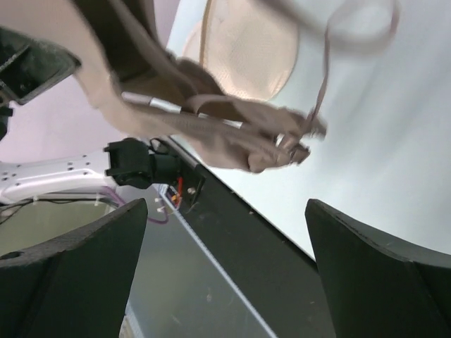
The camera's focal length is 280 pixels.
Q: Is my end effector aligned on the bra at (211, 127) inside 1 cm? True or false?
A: False
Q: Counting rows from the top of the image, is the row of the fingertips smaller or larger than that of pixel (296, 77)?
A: Larger.
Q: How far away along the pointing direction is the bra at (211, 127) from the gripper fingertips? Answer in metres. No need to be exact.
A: 0.03 m forward.
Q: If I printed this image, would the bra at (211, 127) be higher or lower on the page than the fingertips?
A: Higher.
